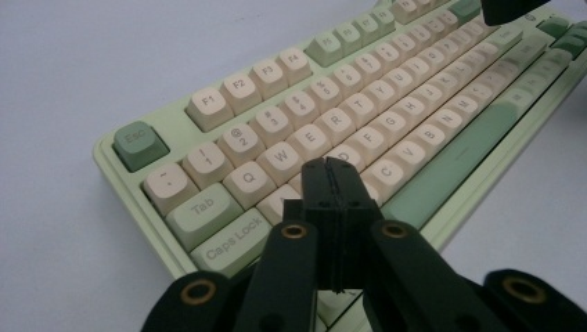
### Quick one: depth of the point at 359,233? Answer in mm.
73 millimeters

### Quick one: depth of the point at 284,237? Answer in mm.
66 millimeters

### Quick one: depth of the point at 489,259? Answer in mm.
152 millimeters

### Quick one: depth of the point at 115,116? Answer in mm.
189 millimeters

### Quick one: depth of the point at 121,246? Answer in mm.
143 millimeters

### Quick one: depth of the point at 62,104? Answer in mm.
192 millimeters

